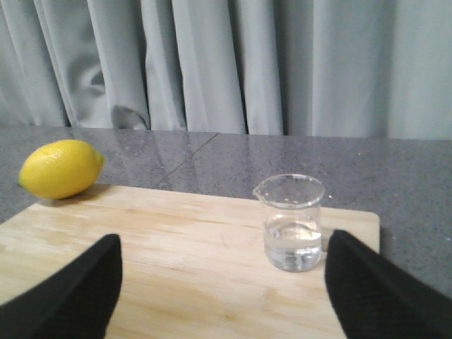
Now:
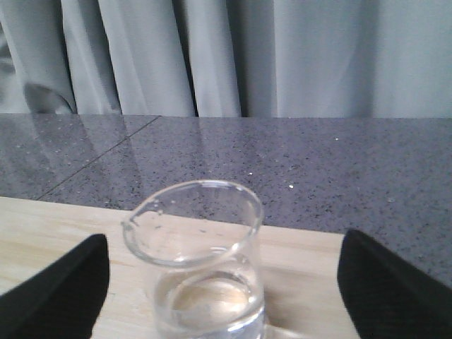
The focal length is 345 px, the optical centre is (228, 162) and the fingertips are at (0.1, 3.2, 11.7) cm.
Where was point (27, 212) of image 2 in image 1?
[155, 196]
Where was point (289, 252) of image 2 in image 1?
[329, 220]
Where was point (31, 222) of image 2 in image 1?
[161, 202]
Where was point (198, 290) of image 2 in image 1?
[285, 230]
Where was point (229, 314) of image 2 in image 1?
[304, 239]
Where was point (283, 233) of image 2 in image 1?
[325, 210]
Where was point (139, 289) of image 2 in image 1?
[244, 236]
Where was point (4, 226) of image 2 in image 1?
[145, 204]
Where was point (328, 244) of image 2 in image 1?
[354, 216]
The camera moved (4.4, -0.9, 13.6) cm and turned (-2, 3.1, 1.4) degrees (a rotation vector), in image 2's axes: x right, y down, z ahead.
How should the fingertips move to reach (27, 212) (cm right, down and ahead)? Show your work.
Match in image 1: (155, 196)
Lens distortion: small
Without the rotation = (155, 196) rotated by (2, -3.1, -1.4) degrees = (136, 186)
Disparity in x = 136 - 27 = 109 px
Pixels from centre = 136 - 228 = -92 px
Depth = (focal length × move right - pixels from centre × move ahead) / disparity = (345 × 4.4 - (-92) × 13.6) / 109 = (1518 - (-1251.2)) / 109 = 2769.2 / 109 = 25.4 cm
Right of the camera = (x - centre x) × depth / focal length = (27 - 228) × 25.4 / 345 = -14.8 cm
Down from the camera = (y - centre y) × depth / focal length = (212 - 162) × 25.4 / 345 = 3.7 cm
From the fingertips = (right, down, depth) - fingertips = (-14.8, 3.7, 25.4) - (0.1, 3.2, 11.7) = (-14.9, 0.5, 13.7) cm
Is that point where the fingertips would close? no
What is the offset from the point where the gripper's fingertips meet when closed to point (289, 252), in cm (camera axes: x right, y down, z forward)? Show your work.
Match in image 1: (329, 220)
Lens distortion: small
Without the rotation = (329, 220) rotated by (2, -3.1, -1.4) degrees = (310, 205)
Disparity in y = 205 - 252 = -47 px
Pixels from centre = 205 - 162 = 43 px
Depth = (focal length × move down - pixels from centre × move ahead) / disparity = (345 × (-0.9) - 43 × 13.6) / (-47) = (-310.5 - 584.8) / (-47) = -895.3 / (-47) = 19.0 cm
Right of the camera = (x - centre x) × depth / focal length = (289 - 228) × 19.0 / 345 = 3.4 cm
Down from the camera = (y - centre y) × depth / focal length = (252 - 162) × 19.0 / 345 = 5.0 cm
From the fingertips = (right, down, depth) - fingertips = (3.4, 5.0, 19.0) - (0.1, 3.2, 11.7) = (3.3, 1.8, 7.3) cm
Is that point where the fingertips would close? no
